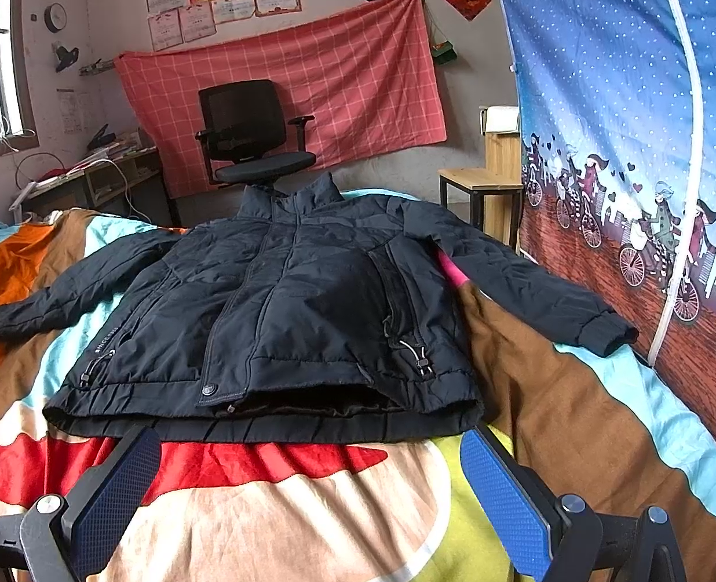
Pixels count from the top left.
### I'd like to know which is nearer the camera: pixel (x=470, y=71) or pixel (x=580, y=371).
That's pixel (x=580, y=371).

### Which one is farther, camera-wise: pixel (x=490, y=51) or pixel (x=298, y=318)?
Pixel (x=490, y=51), I'd say.

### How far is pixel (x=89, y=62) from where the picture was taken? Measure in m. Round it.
Somewhere near 1.4 m.

